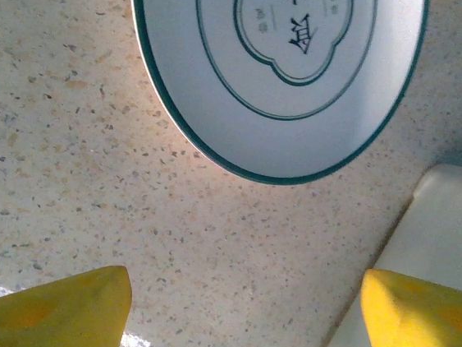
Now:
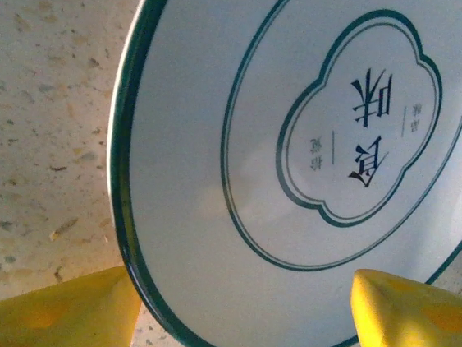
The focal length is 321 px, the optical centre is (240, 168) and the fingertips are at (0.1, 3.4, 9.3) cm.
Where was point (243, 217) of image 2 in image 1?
[217, 62]
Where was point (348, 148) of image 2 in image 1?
[284, 19]
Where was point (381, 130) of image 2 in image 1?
[308, 9]
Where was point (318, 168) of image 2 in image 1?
[265, 31]
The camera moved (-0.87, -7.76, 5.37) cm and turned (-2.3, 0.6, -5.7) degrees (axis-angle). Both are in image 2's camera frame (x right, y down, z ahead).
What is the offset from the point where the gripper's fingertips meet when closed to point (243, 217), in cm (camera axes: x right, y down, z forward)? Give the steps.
Match in image 1: (217, 62)
Lens distortion: small
Corrected for the turn = (217, 62) rotated by (2.3, -0.6, 5.7) degrees = (225, 45)
Disparity in y = 45 - 217 = -172 px
Pixels from centre = 45 - 168 = -123 px
Depth = (focal length * move down - pixels from centre * move ahead) / disparity = (321 * (-7.76) - (-123) * 5.37) / (-172) = (-2490.96 - (-660.51)) / (-172) = -1830.45 / (-172) = 10.6 cm
Right of the camera = (x - centre x) * depth / focal length = (243 - 240) * 10.6 / 321 = 0.1 cm
Down from the camera = (y - centre y) * depth / focal length = (217 - 168) * 10.6 / 321 = 1.6 cm
From the fingertips = (right, down, depth) - fingertips = (0.1, 1.6, 10.6) - (0.1, 3.4, 9.3) = (0.0, -1.8, 1.3) cm
Between the fingers? no
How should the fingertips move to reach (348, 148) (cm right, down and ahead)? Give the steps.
Match in image 1: (284, 19)
Lens distortion: small
Corrected for the turn = (284, 19) rotated by (2.3, -0.6, 5.7) degrees = (297, 8)
Disparity in y = 8 - 148 = -140 px
Pixels from centre = 8 - 168 = -160 px
Depth = (focal length * move down - pixels from centre * move ahead) / disparity = (321 * (-7.76) - (-160) * 5.37) / (-140) = (-2490.96 - (-859.2)) / (-140) = -1631.76 / (-140) = 11.7 cm
Right of the camera = (x - centre x) * depth / focal length = (348 - 240) * 11.7 / 321 = 3.9 cm
Down from the camera = (y - centre y) * depth / focal length = (148 - 168) * 11.7 / 321 = -0.7 cm
From the fingertips = (right, down, depth) - fingertips = (3.9, -0.7, 11.7) - (0.1, 3.4, 9.3) = (3.8, -4.1, 2.4) cm
Between the fingers? no
